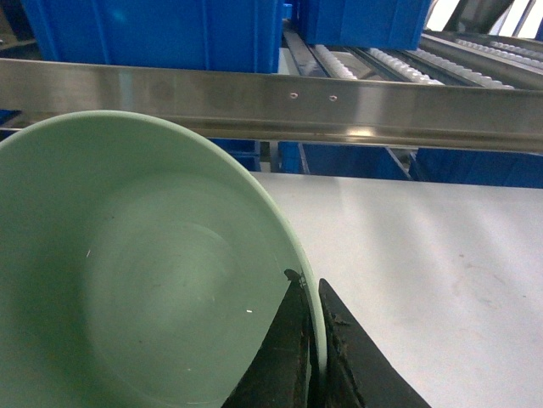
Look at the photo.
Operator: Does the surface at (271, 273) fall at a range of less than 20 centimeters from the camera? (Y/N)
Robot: Y
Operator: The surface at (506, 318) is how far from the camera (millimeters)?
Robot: ~428 millimeters
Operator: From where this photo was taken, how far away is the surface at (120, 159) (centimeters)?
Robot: ~10.4 centimeters
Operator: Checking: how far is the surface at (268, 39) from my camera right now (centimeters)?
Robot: ~45.4 centimeters
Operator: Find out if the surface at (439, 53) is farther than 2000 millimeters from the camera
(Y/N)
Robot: N
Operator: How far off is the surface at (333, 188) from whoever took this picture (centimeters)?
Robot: ~59.6 centimeters
